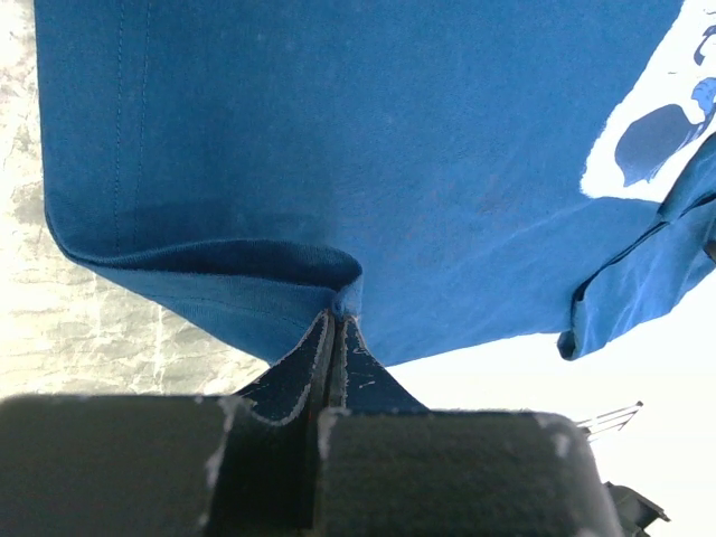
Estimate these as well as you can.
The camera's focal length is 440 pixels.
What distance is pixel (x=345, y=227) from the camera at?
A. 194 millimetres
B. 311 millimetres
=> A.
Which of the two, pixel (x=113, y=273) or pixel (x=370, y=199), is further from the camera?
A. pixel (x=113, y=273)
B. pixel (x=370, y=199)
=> B.
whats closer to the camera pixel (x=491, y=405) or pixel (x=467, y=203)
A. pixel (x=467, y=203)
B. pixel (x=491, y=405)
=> A.
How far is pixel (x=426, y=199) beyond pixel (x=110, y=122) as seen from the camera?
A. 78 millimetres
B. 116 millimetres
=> A.
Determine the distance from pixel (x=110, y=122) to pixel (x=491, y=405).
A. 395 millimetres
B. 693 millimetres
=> A.
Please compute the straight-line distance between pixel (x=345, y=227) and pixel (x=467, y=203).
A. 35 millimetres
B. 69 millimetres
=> B.
